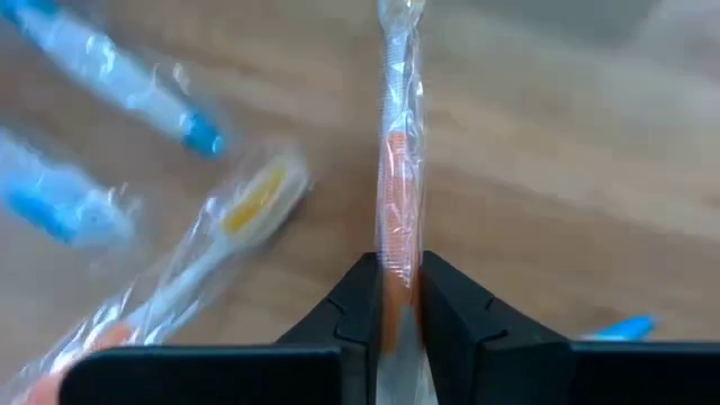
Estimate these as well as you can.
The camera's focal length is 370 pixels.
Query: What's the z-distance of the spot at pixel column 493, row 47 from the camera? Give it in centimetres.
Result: 12.8
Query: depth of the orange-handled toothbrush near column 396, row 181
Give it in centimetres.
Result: 10.6
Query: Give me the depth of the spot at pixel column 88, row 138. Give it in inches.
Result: 4.4
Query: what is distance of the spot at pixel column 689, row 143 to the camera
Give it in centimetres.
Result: 12.8
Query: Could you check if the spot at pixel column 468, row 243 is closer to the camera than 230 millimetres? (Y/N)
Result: Y
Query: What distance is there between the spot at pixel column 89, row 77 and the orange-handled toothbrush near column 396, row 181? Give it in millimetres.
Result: 99
